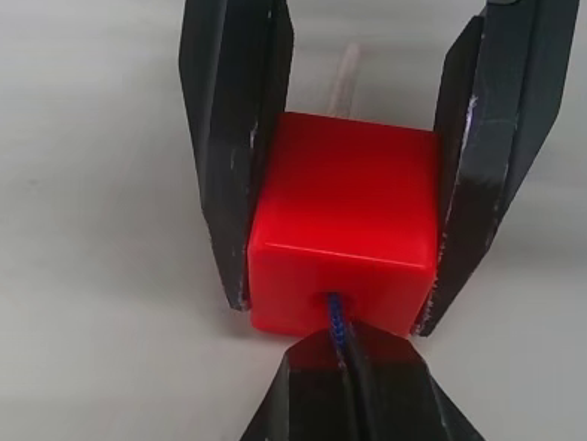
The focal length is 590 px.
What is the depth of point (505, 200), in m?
0.09
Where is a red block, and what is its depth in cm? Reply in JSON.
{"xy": [346, 210], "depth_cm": 9.3}
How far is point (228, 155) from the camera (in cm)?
9.0
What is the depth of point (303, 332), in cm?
10.8
